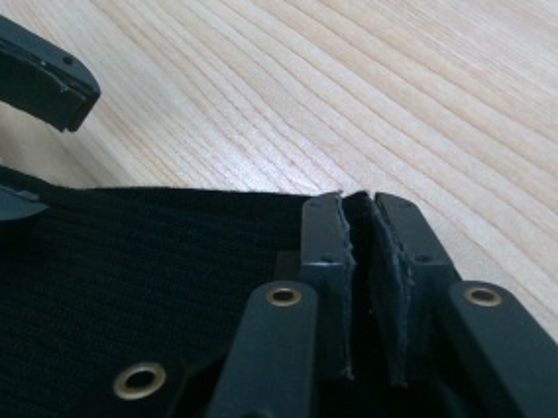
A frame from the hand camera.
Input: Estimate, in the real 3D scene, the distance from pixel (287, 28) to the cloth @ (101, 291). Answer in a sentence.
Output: The segment joining pixel (287, 28) and the cloth @ (101, 291) has a length of 13.4 centimeters.
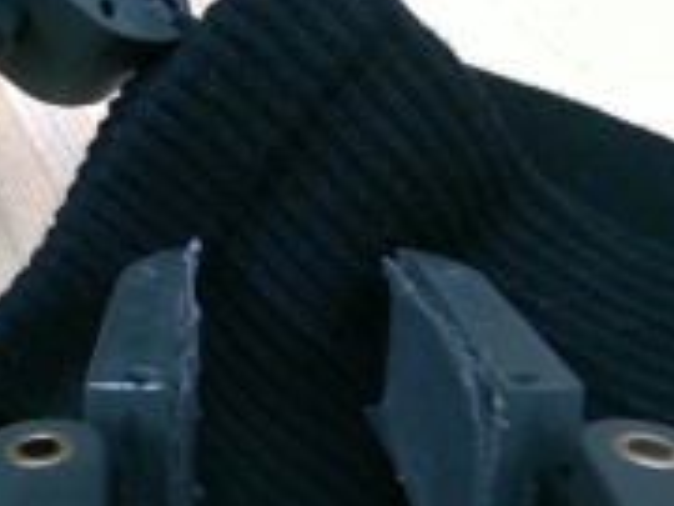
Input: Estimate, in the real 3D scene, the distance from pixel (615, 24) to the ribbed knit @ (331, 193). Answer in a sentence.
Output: The segment joining pixel (615, 24) and the ribbed knit @ (331, 193) has a length of 8.9 centimeters.
